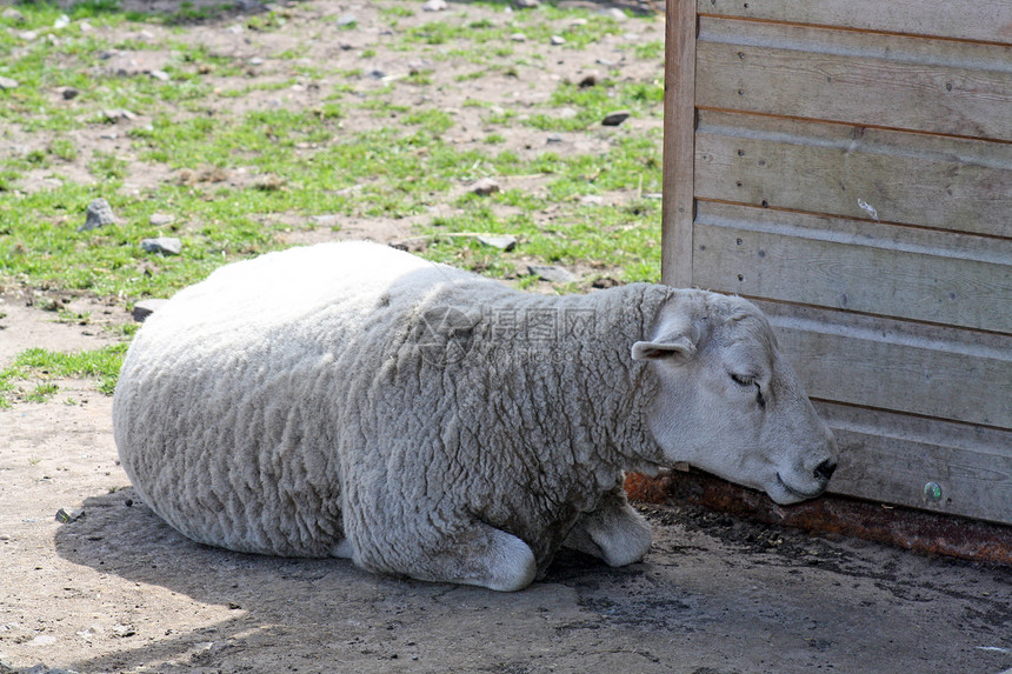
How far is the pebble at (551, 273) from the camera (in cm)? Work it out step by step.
Edge pixels: (529, 272), (574, 276)
Actual span ≈ 30.0 cm
Span in pixels = √((574 − 529)² + (276 − 272)²) = 45 px
Focal length ≈ 1160 px
Depth = focal length × actual span ÷ span in pixels = 1160 × 30.0 ÷ 45 = 773.3 cm
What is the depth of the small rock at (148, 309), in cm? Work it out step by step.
Edge pixels: (136, 321), (165, 298)
Actual span ≈ 22.8 cm
Span in pixels = √((165 − 136)² + (321 − 298)²) = 37 px
Depth = focal length × actual span ÷ span in pixels = 1160 × 22.8 ÷ 37 = 714.8 cm
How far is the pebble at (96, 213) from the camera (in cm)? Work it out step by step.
Edge pixels: (86, 219), (117, 219)
Actual span ≈ 22.7 cm
Span in pixels = 117 − 86 = 31 px
Depth = focal length × actual span ÷ span in pixels = 1160 × 22.7 ÷ 31 = 849.4 cm
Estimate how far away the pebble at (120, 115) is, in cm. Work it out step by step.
Edge pixels: (103, 116), (136, 115)
Actual span ≈ 30.5 cm
Span in pixels = √((136 − 103)² + (116 − 115)²) = 33 px
Depth = focal length × actual span ÷ span in pixels = 1160 × 30.5 ÷ 33 = 1072.1 cm
